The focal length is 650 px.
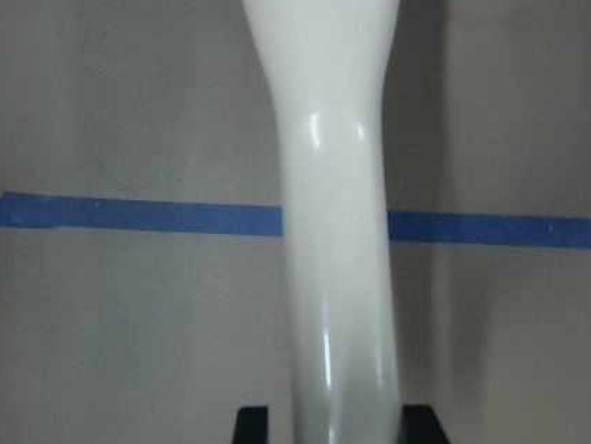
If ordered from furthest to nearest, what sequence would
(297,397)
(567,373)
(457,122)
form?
(567,373), (457,122), (297,397)

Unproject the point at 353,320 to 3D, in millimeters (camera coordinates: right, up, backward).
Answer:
(12, -21, -140)

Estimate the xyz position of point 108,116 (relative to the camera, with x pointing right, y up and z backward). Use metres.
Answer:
(-0.058, 0.032, -0.199)

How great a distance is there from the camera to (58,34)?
0.193 meters

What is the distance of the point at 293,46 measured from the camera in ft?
0.469

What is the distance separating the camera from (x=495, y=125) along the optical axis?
0.647 ft

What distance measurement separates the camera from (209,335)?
0.714ft

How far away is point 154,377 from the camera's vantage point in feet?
0.729

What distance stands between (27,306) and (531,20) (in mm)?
183

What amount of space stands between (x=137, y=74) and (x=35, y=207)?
55 millimetres

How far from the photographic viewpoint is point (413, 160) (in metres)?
0.201

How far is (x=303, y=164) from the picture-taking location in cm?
14.4

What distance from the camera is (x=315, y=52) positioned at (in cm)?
14.2

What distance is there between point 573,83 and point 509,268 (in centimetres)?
6.0

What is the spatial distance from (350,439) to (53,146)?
0.129m

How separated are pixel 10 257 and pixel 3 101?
0.051 metres

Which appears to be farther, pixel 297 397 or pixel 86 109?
pixel 86 109

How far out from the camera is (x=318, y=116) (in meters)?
0.143

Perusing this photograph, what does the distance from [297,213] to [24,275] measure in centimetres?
11.5

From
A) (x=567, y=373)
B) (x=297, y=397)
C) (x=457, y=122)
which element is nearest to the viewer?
(x=297, y=397)

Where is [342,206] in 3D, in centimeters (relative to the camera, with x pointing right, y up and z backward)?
(1.0, 0.3, -14.1)

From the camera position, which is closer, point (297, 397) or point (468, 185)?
point (297, 397)

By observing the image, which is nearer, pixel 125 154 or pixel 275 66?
pixel 275 66
